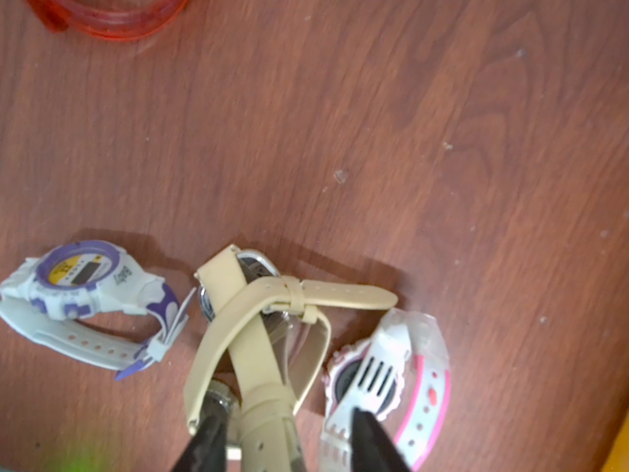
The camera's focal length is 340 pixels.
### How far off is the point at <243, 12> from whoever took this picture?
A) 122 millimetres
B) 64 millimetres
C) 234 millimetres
A

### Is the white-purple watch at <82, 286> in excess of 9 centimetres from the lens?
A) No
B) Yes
B

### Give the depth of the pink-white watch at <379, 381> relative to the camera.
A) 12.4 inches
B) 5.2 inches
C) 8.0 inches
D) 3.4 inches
B

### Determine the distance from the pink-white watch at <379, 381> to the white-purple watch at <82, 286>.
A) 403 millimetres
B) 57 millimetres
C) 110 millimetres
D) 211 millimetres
C

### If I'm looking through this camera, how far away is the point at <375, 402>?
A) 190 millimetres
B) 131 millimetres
B

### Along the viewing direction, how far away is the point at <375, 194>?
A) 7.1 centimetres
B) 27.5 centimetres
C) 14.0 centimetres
C

